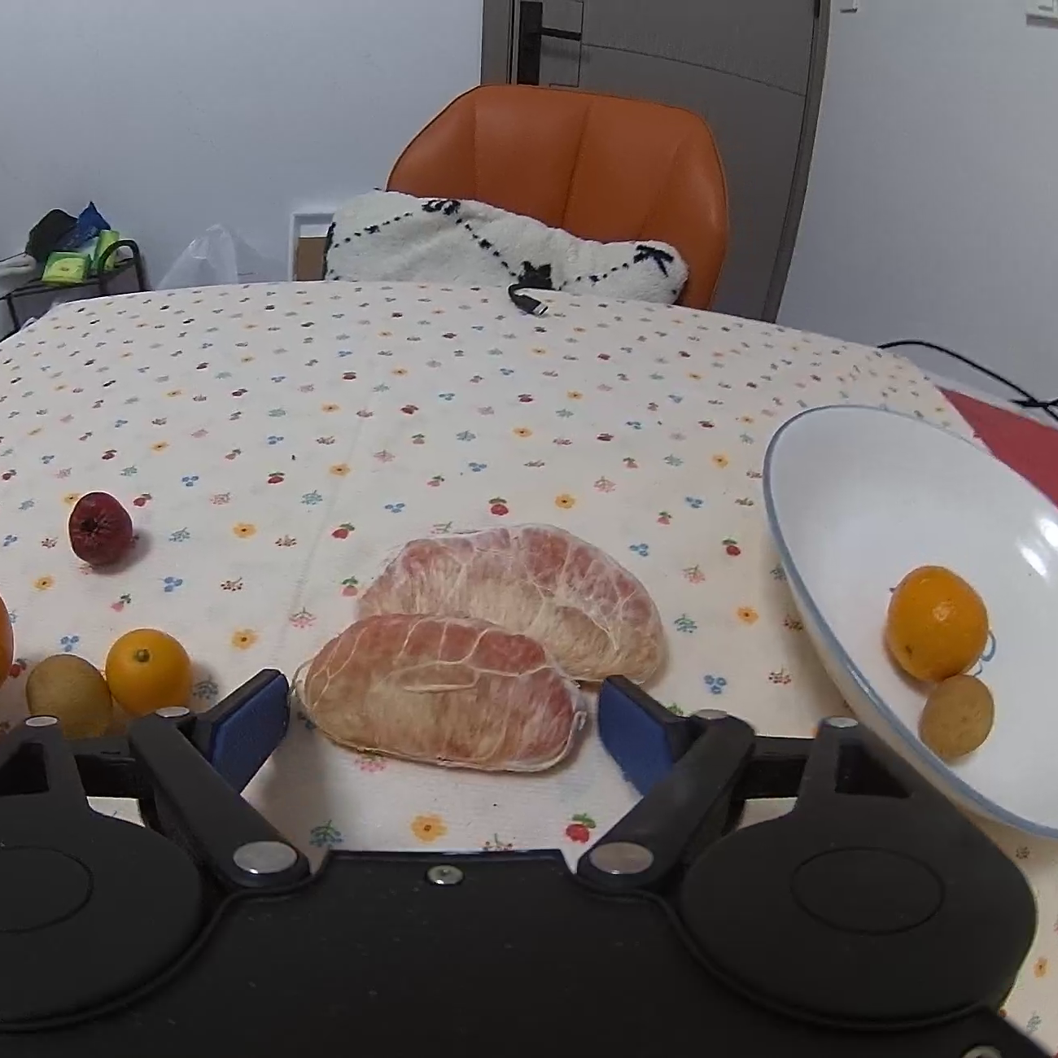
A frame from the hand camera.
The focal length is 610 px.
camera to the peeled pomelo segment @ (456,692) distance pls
Approx. 0.148 m.

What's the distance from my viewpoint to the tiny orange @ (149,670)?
Approx. 0.144 m.

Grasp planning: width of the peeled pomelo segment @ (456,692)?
Approx. 0.037 m.

